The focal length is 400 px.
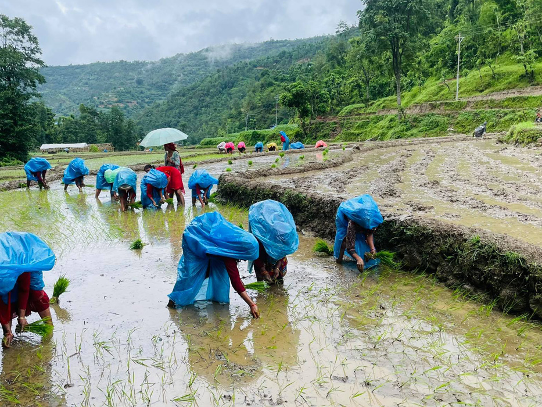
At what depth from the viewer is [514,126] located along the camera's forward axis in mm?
20537

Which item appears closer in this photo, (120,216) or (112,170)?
(120,216)

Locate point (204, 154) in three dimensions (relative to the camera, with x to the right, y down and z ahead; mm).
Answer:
(-4662, -3438, 27632)

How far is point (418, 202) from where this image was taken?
761 centimetres

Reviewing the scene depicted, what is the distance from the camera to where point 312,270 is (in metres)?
5.61

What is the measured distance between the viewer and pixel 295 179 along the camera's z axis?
11.6 m

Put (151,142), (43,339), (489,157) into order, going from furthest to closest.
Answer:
(489,157)
(151,142)
(43,339)

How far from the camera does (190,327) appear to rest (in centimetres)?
396

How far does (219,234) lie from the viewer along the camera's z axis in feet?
12.8

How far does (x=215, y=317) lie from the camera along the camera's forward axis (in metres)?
4.20

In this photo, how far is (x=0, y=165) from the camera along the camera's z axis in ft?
84.2

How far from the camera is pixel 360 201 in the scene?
5.30m

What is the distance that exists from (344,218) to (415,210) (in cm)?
200

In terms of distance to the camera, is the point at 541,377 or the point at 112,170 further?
the point at 112,170

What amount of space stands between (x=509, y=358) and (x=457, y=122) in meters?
34.3

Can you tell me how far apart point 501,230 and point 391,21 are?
1352 inches

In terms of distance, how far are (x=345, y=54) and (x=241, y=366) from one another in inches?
2817

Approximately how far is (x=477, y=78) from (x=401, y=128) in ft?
36.1

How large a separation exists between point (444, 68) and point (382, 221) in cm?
4674

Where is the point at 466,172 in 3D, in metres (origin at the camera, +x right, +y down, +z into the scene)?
(5.33, -0.84, 11.28)

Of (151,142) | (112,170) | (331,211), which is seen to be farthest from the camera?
(112,170)

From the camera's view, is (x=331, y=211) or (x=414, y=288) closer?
(x=414, y=288)

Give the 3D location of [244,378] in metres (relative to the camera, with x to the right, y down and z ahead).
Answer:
(-0.21, 1.37, 3.12)
